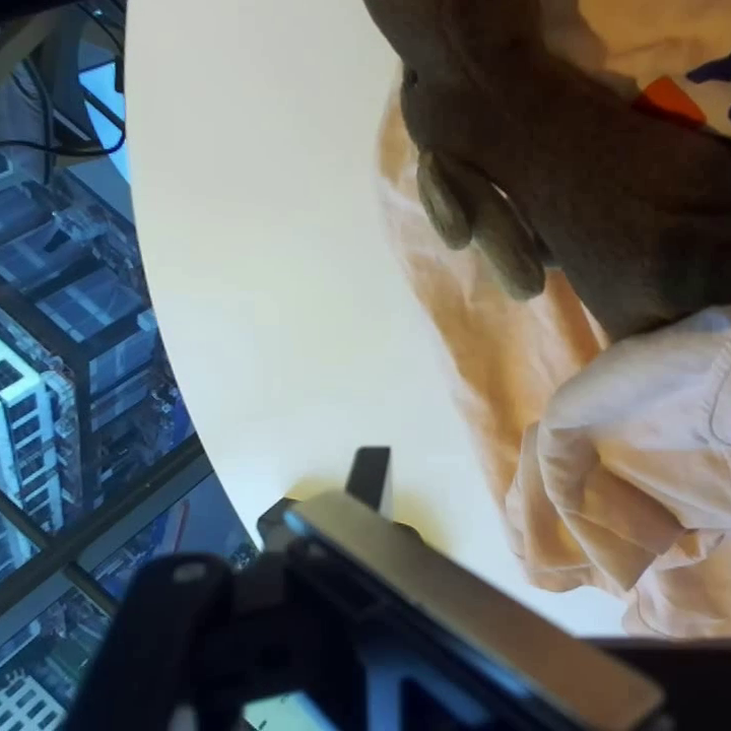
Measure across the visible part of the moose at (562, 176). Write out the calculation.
True size ~ 6.7 cm
Edge pixels: (497, 274), (619, 94)
Apparent size = sqrt((619 - 497)**2 + (274 - 94)**2) = 217 px
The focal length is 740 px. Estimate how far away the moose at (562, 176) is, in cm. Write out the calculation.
Depth = focal length * true size / apparent size = 740 * 6.7 / 217 = 22.8 cm
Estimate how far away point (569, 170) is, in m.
0.228
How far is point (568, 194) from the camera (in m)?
0.227
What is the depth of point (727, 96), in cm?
21.5
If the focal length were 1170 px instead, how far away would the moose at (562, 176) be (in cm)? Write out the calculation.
Depth = focal length * true size / apparent size = 1170 * 6.7 / 217 = 36.1 cm
